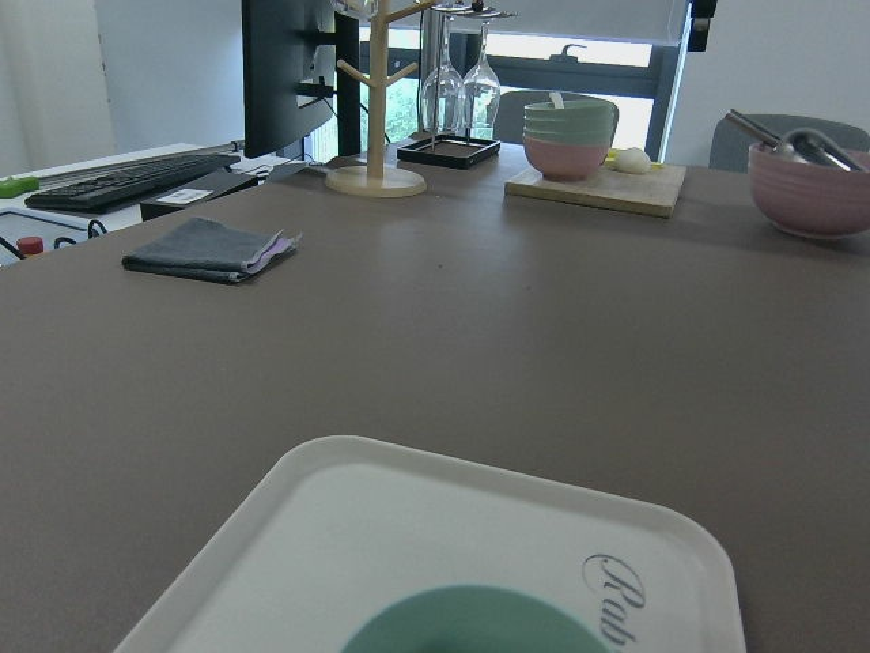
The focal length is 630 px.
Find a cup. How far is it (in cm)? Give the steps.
Location: (568, 139)
Edge pixels: (524, 138), (612, 138)
Span in the image = 612 − 524 = 88 px
True span ≈ 12.8 cm
Depth = focal length × true span / span in the image = 630 × 12.8 / 88 = 91.6 cm
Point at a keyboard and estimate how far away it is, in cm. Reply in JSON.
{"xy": [128, 184], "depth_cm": 110.7}
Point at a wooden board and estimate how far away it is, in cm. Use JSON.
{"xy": [650, 193], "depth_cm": 90.1}
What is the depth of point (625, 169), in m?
1.03
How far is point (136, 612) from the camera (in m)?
0.25
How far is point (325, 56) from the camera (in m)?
1.13
